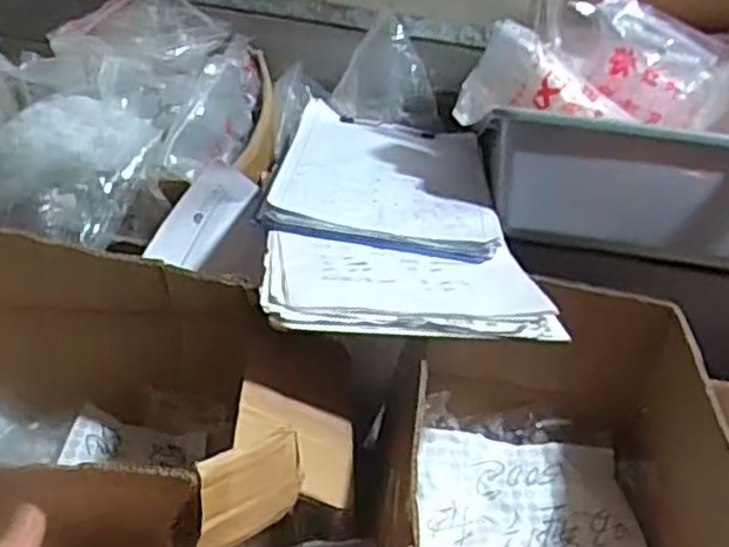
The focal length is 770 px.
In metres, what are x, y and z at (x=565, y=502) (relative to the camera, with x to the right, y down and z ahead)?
(0.177, 0.201, 0.687)

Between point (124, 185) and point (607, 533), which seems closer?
point (607, 533)

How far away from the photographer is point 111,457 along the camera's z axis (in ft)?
2.224

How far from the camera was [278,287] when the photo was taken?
0.586m

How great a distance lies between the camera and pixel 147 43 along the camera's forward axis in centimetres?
86.8

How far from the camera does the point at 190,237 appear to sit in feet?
2.468

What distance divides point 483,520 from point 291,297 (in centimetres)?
26.9

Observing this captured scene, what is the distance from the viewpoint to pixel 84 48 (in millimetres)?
846

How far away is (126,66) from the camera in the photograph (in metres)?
0.865

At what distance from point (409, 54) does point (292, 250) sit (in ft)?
1.236

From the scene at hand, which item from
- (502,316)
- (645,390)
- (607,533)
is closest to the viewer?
(502,316)

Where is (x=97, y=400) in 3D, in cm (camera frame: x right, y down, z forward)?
(-25.6, 12.1, 73.2)

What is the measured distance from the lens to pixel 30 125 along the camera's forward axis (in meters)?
0.799

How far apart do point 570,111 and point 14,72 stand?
0.597 m

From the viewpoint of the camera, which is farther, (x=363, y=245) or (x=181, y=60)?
(x=181, y=60)

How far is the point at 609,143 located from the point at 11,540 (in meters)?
0.624

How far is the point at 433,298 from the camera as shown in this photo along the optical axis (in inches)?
23.88

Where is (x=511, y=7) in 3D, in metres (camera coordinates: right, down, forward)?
(0.169, -0.305, 0.897)

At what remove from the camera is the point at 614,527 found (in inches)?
26.25

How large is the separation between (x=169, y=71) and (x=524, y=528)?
0.614 m

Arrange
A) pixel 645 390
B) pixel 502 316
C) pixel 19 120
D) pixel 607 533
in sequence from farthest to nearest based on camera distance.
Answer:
1. pixel 19 120
2. pixel 645 390
3. pixel 607 533
4. pixel 502 316

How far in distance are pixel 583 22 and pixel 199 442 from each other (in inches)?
22.62

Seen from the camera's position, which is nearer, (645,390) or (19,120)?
(645,390)
